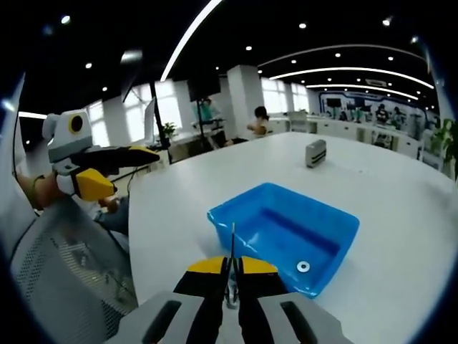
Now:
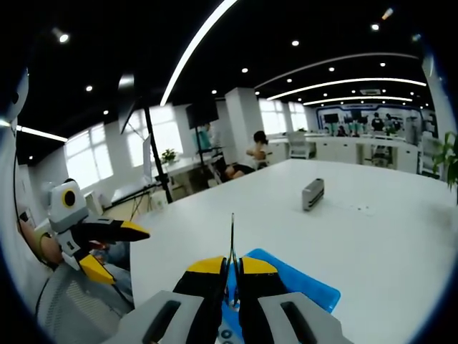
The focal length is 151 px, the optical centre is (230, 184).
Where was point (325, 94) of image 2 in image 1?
[329, 79]
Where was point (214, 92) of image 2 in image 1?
[216, 68]
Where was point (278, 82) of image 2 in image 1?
[281, 62]
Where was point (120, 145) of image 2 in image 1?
[118, 121]
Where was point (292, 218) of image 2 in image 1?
[295, 173]
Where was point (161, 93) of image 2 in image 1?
[162, 68]
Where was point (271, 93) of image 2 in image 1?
[274, 73]
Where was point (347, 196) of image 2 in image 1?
[348, 161]
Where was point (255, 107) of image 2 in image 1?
[257, 85]
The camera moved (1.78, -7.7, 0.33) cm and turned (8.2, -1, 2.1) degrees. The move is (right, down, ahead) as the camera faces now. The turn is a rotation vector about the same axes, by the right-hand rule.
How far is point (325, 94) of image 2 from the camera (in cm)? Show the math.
Match in image 1: (329, 79)
Lens distortion: too large to triangulate
Estimated depth ≈ 434.0 cm
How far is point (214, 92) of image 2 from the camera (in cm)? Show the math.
Match in image 1: (216, 68)
Lens distortion: too large to triangulate
Estimated depth ≈ 398.3 cm
